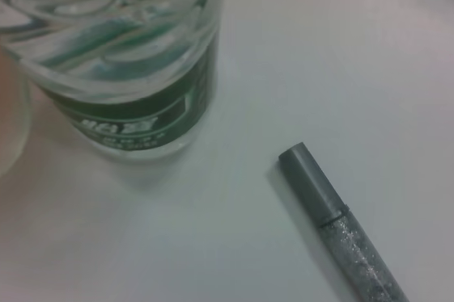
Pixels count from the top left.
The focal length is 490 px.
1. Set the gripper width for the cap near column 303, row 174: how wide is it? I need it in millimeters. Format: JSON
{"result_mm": 13}
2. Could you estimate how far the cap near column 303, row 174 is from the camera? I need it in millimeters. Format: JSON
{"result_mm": 193}
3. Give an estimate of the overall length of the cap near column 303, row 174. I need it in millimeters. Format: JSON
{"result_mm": 32}
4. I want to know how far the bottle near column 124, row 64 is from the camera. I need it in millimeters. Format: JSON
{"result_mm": 109}
